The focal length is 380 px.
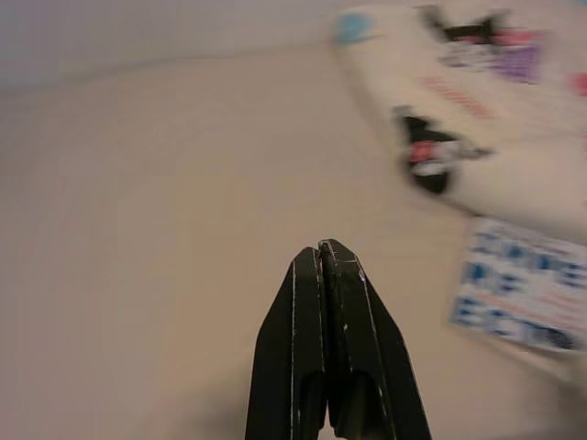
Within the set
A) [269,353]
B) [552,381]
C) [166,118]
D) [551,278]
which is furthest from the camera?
[166,118]

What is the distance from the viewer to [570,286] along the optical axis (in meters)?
0.442

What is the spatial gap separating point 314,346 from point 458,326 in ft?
1.320

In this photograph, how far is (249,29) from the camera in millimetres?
836

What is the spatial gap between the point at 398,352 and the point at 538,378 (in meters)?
0.410

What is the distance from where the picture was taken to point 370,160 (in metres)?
0.603

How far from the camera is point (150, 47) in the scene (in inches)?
33.02

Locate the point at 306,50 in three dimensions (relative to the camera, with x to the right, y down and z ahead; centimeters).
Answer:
(2.0, -38.3, 85.4)

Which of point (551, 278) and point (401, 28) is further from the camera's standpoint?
point (401, 28)

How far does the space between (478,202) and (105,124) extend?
704 millimetres

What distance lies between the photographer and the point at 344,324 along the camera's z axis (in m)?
0.073

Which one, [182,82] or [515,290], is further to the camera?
[182,82]

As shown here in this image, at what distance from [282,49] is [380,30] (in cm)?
22.2

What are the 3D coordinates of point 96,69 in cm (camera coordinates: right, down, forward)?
(-46.2, -34.5, 86.1)

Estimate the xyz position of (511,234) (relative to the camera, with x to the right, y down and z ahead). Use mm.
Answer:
(280, 19, 495)

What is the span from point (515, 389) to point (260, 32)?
811 millimetres

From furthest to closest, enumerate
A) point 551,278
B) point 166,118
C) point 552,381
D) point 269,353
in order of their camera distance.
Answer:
point 166,118 > point 551,278 > point 552,381 > point 269,353

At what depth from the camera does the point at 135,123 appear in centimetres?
75.3

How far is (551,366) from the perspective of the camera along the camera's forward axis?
388 mm

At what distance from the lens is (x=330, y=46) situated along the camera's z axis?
0.862 m

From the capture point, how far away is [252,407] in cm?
6.4

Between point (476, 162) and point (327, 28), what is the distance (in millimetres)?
534

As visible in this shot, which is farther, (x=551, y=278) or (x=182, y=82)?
(x=182, y=82)
